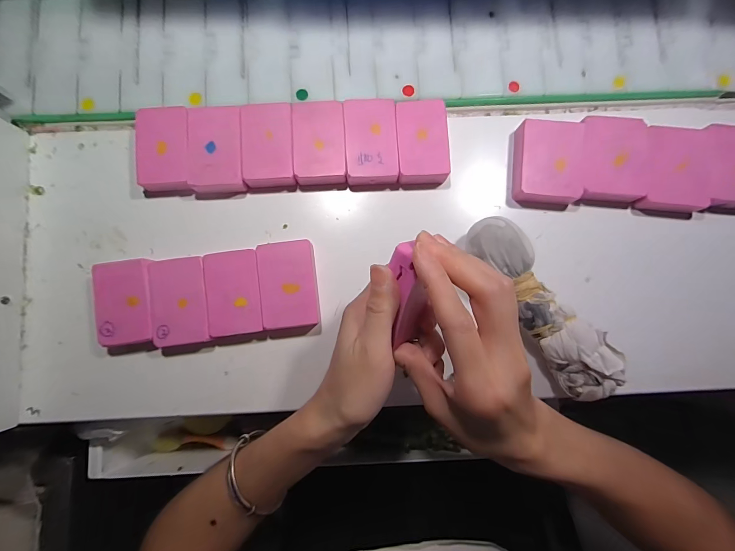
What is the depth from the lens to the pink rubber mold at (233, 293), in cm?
27.6
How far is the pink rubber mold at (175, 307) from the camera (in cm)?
27.7
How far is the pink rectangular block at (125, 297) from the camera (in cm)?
27.3
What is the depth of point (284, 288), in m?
0.266
